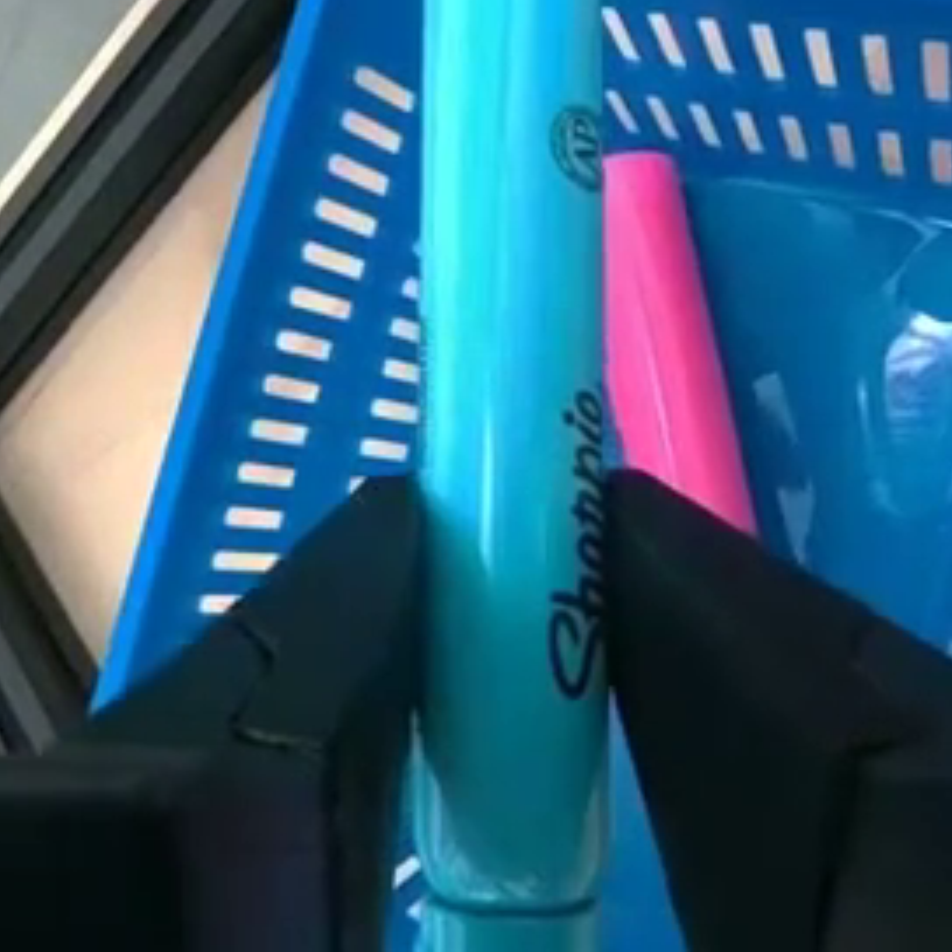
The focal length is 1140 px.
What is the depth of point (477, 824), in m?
0.088
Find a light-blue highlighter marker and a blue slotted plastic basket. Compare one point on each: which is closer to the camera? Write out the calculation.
Light-blue highlighter marker: at (505, 358), depth ≈ 9.4 cm
Blue slotted plastic basket: at (334, 292), depth ≈ 18.0 cm
Depths: 9.4 < 18.0
Answer: light-blue highlighter marker
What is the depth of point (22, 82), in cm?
159.8
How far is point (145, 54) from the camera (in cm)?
23.8
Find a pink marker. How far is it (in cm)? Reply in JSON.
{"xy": [673, 358], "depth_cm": 16.5}
